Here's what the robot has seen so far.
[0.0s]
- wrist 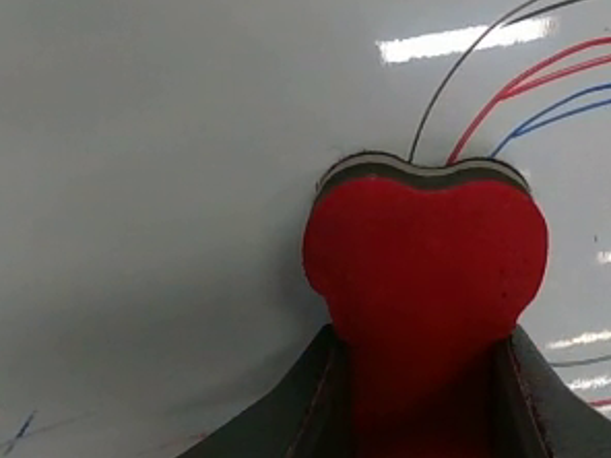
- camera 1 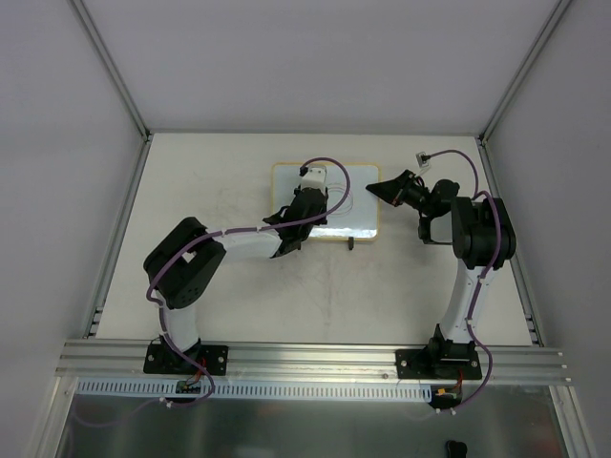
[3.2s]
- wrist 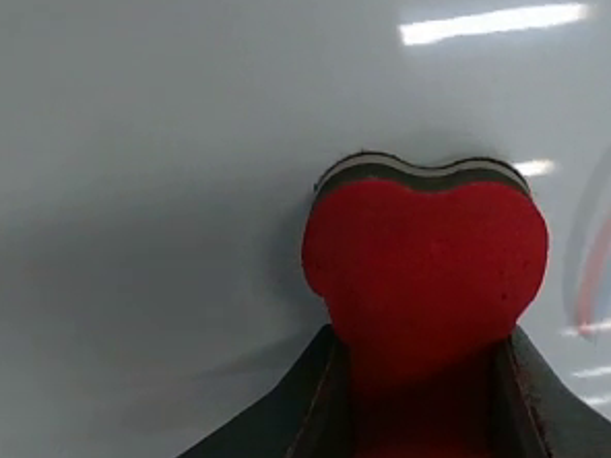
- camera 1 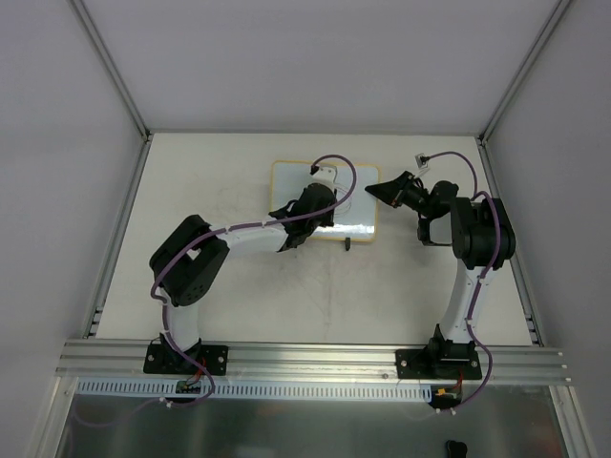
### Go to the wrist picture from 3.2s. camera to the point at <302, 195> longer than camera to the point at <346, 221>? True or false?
true

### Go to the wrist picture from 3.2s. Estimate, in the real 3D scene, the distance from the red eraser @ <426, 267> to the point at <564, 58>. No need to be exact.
2 inches

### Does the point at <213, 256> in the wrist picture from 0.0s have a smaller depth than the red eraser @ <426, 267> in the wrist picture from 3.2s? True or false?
false

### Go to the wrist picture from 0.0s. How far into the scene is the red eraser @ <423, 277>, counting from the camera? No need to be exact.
5 inches

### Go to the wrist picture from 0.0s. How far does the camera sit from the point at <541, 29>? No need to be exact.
5 inches

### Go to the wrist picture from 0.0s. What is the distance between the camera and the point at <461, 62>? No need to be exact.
5 inches

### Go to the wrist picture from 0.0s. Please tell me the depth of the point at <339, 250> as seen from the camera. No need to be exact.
5 inches

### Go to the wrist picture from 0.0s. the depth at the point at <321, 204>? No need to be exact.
5 inches

